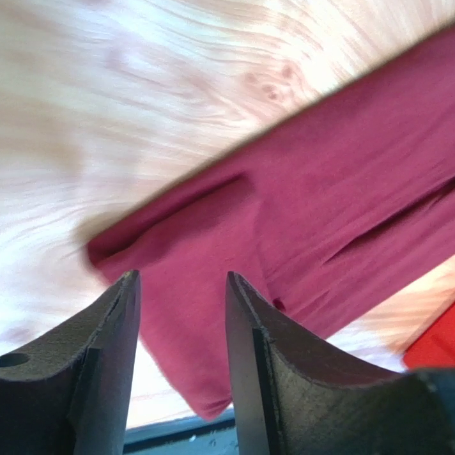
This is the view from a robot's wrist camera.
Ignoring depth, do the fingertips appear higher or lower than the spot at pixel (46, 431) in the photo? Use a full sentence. The fingertips are higher in the photo.
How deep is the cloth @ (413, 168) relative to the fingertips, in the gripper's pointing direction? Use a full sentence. In the gripper's forward direction, the gap from the tips to the cloth @ (413, 168) measures 11.7cm.
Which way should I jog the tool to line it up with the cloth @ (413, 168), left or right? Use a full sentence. Relative to my fingers, the cloth @ (413, 168) is on my right.
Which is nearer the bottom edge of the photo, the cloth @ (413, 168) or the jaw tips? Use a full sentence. The jaw tips are nearer the bottom of the photo than the cloth @ (413, 168).
